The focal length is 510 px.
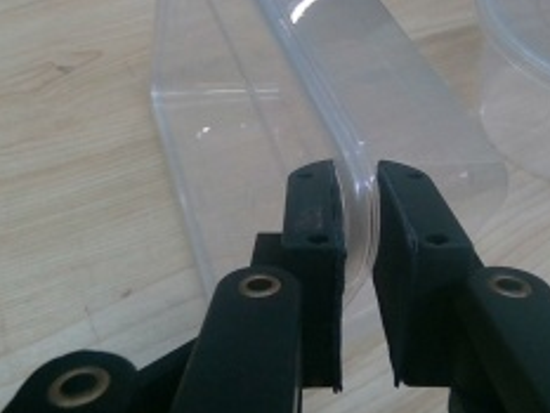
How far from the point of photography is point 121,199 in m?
0.232

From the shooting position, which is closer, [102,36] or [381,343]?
[381,343]

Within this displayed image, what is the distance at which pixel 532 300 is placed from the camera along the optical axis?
0.218ft

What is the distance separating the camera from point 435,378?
0.081 metres

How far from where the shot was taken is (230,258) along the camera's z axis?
214 millimetres

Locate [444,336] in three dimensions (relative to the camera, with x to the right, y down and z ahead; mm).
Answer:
(26, 20, 78)

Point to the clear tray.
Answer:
[303, 83]

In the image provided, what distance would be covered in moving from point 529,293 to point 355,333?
133 mm

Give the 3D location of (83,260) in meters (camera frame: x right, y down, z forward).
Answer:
(-0.078, 0.022, 0.215)

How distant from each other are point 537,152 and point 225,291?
204mm

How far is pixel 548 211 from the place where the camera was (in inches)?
8.83

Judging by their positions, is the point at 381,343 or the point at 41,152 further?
the point at 41,152

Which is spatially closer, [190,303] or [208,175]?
[190,303]

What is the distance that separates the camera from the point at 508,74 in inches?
8.12

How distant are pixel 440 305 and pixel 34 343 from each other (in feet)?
0.556

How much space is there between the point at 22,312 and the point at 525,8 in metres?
0.239

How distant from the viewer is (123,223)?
225 mm

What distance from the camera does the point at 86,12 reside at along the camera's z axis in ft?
1.005
